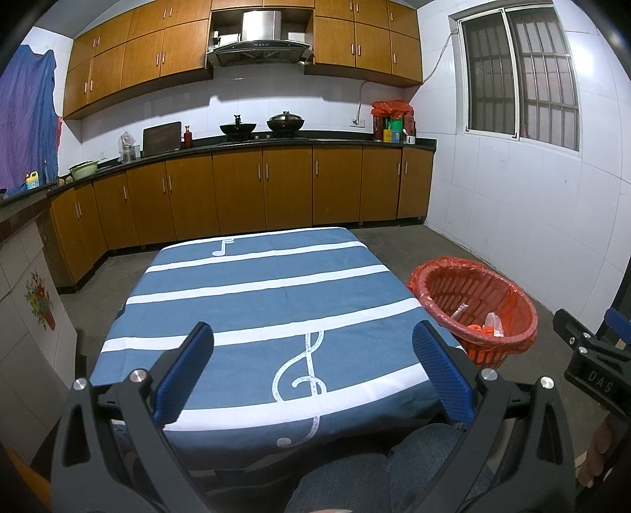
Point 336,199 is less than 150 centimetres from camera, true? Answer yes or no.
No
Okay, how far behind point 426,342 does point 163,242 sit (centimetres)?
Roughly 164.9 centimetres
what is the distance from camera to point 126,311 minus the distance to point 437,406
Answer in centimetres.
Roughly 10.7 centimetres
How far from point 426,342 is point 450,208 (centimetres)?
Roughly 221.1 centimetres
If I'm looking through this camera, how far away is point 450,208 (centimetres)?
Roughly 190.9 centimetres
is point 241,456 closer than 10 centimetres to the camera
Answer yes or no.
No
Distance from point 437,406 to point 126,311 (centimetres)?
Roughly 54.5 centimetres
